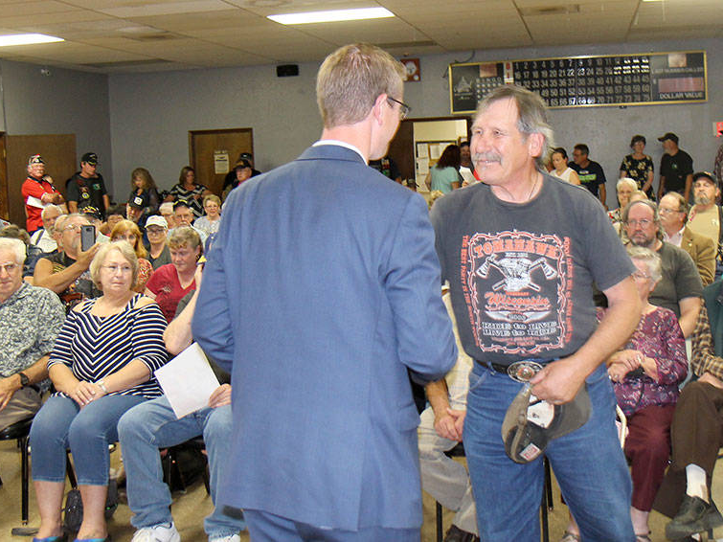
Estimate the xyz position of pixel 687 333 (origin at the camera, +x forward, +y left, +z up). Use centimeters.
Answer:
(369, -130, -25)

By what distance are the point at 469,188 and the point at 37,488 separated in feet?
7.14

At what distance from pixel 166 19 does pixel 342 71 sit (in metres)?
7.76

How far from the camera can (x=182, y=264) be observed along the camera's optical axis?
4.87m

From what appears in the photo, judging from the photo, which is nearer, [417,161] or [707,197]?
[707,197]

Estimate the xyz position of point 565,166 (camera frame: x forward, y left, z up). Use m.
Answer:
(10.07, -2.21, 1.14)

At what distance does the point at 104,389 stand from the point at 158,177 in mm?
11009

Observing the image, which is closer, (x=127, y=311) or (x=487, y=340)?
(x=487, y=340)

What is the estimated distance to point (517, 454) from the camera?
7.05 feet

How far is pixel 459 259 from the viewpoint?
7.43ft

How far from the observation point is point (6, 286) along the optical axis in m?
4.08

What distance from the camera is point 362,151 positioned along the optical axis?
170cm

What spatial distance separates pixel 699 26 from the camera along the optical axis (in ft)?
35.0

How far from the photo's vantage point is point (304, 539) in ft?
5.40

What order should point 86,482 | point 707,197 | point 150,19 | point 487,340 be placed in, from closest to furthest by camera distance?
point 487,340, point 86,482, point 707,197, point 150,19

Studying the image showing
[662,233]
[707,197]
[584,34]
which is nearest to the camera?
[662,233]

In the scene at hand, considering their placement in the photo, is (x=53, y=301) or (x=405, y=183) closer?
(x=53, y=301)

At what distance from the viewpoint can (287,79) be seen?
13648mm

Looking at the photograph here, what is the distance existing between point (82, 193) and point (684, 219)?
853 centimetres

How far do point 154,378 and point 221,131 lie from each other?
10.6 metres

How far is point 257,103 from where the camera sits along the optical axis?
13.9 metres

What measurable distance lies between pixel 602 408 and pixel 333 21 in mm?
7768

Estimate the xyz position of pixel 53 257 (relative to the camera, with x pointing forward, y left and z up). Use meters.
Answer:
(6.21, 1.97, 0.09)
